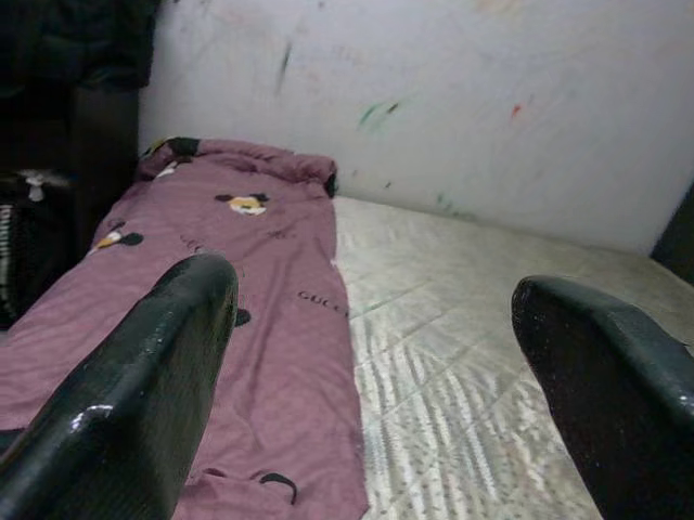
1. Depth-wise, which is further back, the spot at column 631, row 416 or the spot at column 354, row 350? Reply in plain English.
The farther one is the spot at column 354, row 350.
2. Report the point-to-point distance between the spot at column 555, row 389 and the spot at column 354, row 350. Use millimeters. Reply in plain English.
That's roughly 656 mm.
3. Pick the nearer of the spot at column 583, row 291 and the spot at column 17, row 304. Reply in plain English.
The spot at column 583, row 291 is nearer the lens.
